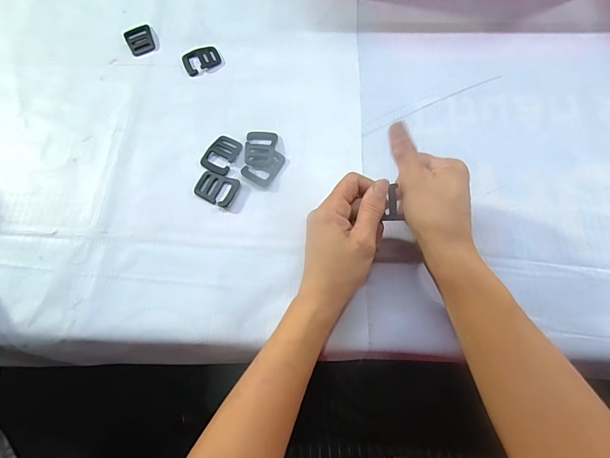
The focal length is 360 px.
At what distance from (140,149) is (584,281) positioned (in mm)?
458

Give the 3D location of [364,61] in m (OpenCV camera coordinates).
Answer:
(0.070, -0.195, 0.423)

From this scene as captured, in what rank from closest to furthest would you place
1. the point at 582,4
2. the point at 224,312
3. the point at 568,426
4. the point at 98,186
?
the point at 568,426
the point at 224,312
the point at 98,186
the point at 582,4

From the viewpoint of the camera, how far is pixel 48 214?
0.377 metres

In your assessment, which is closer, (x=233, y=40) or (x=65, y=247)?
(x=65, y=247)

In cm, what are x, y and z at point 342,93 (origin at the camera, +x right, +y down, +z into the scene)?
(4.3, -15.4, 41.1)

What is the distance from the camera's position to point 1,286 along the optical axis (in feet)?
1.159

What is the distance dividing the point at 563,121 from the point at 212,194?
1.238ft

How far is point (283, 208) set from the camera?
368mm

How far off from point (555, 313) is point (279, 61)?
1.267ft

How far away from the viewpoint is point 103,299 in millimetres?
347

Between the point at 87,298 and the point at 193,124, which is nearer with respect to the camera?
the point at 87,298

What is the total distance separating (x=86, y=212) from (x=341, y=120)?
0.288 m

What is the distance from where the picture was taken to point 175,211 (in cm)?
36.8

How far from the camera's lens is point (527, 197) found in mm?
360

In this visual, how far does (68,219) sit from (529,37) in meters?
0.553

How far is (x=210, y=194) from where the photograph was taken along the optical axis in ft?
1.223

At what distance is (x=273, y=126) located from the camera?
398 millimetres

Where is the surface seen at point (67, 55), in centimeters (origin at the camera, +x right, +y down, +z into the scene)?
(-29.1, -21.3, 44.3)

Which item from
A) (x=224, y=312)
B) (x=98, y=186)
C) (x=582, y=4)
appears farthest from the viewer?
(x=582, y=4)

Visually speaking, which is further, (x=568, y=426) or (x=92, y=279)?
(x=92, y=279)

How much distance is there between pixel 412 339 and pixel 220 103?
1.054ft

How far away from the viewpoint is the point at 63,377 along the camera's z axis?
19.09 inches
